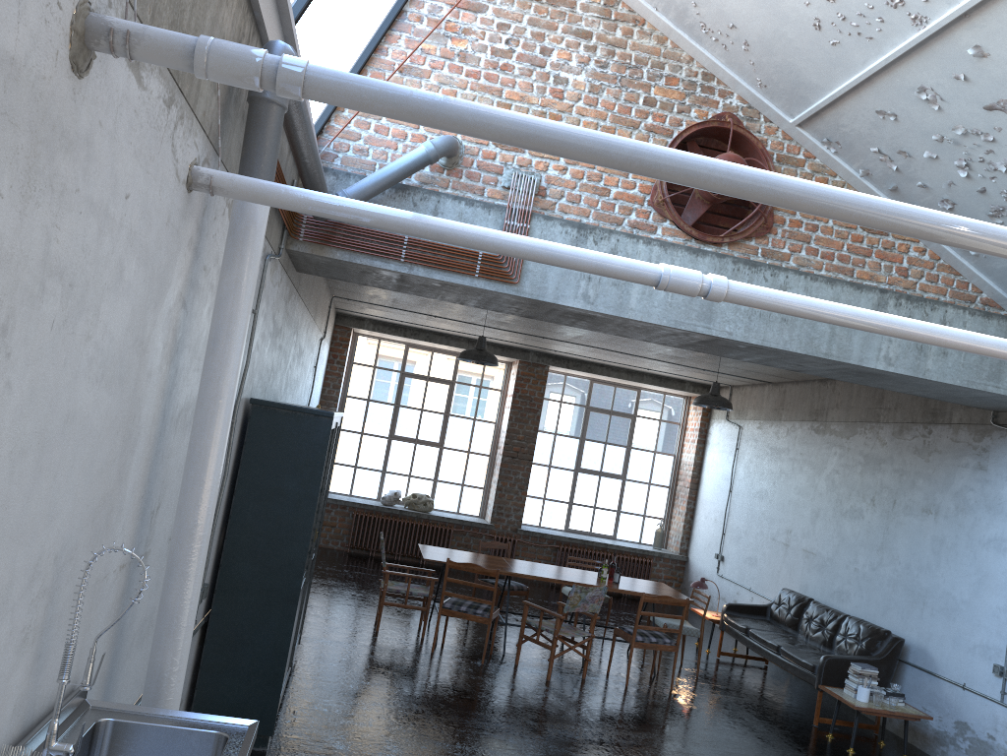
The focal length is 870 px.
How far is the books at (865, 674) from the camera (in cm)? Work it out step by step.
Edges: (847, 673), (878, 676)
Physical size ≈ 30.6 cm
Size in pixels = √((878 - 847)² + (676 - 673)²) = 31 px
Depth = focal length × physical size / size in pixels = 870 × 30.6 / 31 = 858.8 cm
